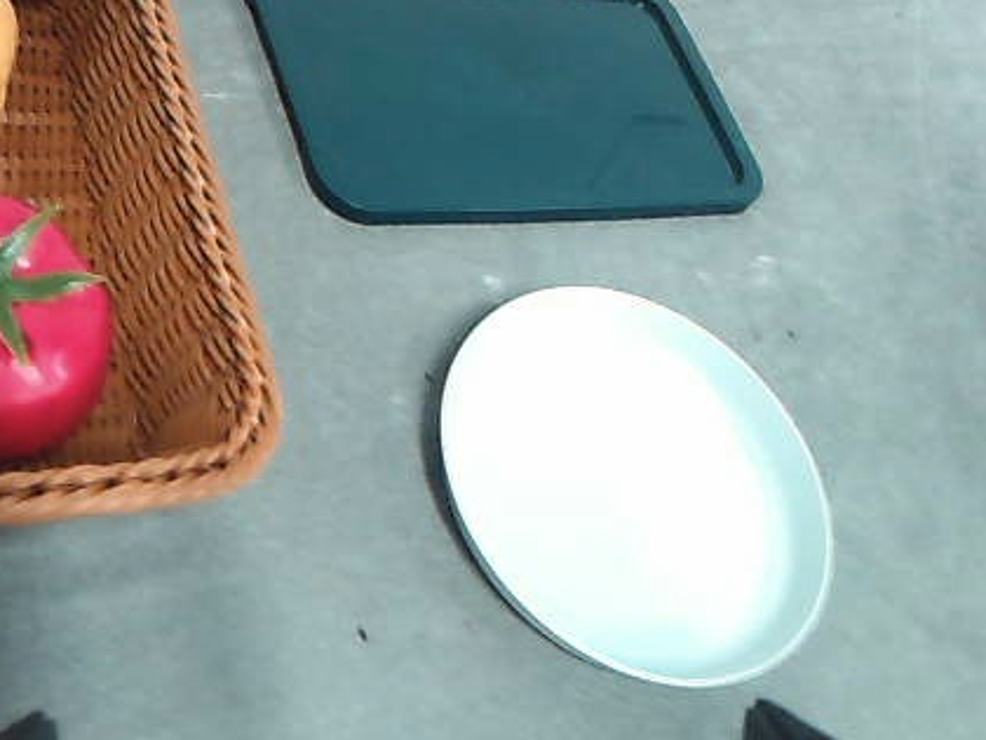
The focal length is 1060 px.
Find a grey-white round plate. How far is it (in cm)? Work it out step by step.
Pixel: (639, 496)
Endpoints: (476, 329), (795, 648)
Apparent span = √((795 - 476)² + (648 - 329)²) = 451 px
Physical span ≈ 19.0 cm
Depth = focal length · physical span / apparent span = 1060 · 19.0 / 451 = 44.7 cm
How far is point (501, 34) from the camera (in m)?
0.58
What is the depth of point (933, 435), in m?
0.56
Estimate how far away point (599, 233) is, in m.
0.54
